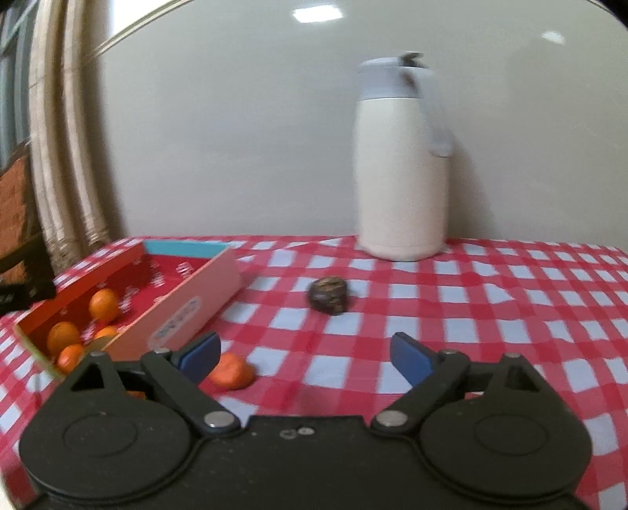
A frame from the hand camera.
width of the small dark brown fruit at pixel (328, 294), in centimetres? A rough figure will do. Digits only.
4

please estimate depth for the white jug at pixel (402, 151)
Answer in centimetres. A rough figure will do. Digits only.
31

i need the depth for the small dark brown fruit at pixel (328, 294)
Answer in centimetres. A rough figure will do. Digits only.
28

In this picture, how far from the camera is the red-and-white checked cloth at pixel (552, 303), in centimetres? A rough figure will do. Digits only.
24

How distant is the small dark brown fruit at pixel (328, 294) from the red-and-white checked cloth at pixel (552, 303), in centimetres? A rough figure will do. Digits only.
26

